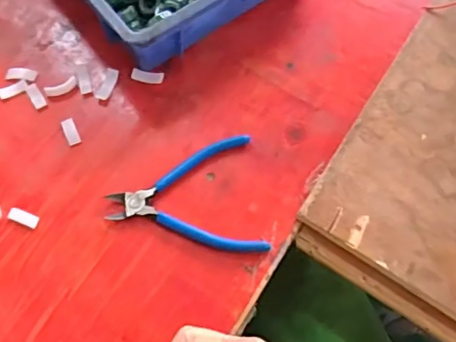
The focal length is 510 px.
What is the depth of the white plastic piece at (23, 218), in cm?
47.6
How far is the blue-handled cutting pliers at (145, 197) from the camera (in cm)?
47.6
